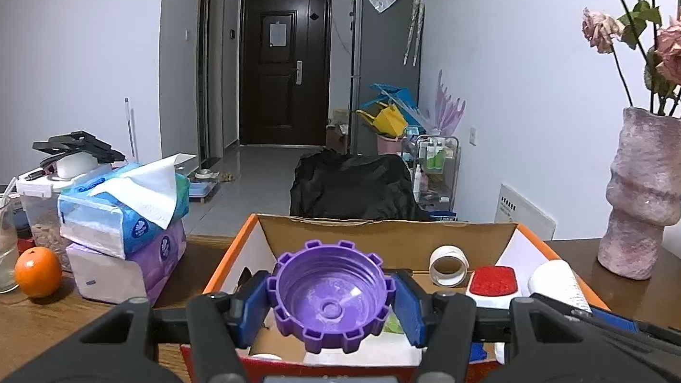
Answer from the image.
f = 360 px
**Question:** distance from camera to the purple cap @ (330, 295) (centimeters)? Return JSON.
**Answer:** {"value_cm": 15.0}

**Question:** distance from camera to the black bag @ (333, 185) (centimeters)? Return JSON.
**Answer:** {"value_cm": 144.9}

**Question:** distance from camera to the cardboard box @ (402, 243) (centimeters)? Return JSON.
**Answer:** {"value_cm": 41.1}

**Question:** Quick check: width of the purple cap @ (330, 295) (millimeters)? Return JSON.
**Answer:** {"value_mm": 49}

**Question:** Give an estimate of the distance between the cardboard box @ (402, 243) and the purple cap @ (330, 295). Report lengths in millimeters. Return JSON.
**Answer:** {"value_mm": 274}

